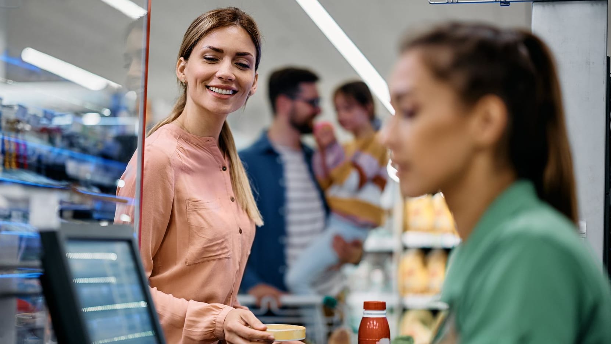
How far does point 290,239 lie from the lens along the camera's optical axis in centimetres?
642

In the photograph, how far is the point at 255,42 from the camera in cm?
187

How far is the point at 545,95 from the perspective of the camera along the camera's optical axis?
0.72 metres

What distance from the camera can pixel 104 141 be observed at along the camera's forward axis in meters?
3.09

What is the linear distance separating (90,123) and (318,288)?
12.1ft

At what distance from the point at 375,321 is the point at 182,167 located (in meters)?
0.68

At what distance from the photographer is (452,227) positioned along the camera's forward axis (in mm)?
5480

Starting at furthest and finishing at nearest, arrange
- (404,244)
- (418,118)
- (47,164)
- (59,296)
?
(404,244) → (47,164) → (59,296) → (418,118)

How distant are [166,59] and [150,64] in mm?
207

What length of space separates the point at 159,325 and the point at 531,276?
0.70 m

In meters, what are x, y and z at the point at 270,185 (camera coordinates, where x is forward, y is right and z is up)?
(6.36, -0.35, -0.13)

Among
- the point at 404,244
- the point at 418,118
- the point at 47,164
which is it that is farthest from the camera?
the point at 404,244

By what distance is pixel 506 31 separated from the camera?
2.43 feet

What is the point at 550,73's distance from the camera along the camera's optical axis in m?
0.73

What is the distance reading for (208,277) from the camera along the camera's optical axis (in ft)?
5.51

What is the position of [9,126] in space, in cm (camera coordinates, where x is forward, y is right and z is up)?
(235, -111, 17)

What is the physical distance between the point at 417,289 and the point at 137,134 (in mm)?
4513

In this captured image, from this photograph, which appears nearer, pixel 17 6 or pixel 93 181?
pixel 17 6

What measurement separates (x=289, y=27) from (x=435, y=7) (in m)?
1.57

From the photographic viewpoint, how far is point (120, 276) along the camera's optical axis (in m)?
1.06

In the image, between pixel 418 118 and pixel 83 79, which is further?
pixel 83 79

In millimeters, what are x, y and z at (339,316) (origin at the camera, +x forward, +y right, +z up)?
(5895, 317, -1360)
